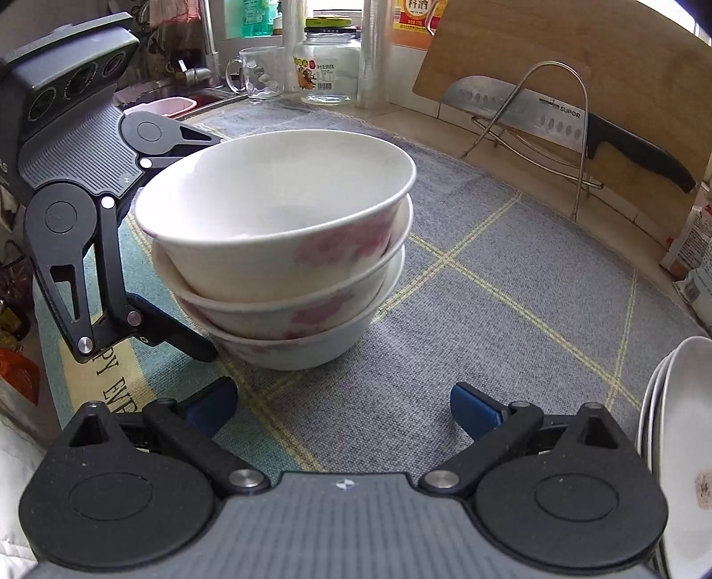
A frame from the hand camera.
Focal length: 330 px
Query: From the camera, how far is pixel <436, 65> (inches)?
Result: 12.4
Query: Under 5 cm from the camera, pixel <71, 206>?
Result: No.
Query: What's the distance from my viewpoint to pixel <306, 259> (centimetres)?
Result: 8.7
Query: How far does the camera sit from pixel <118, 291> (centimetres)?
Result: 12.7
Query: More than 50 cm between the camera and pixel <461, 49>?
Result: No.
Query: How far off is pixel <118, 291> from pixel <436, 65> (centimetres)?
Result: 40.3
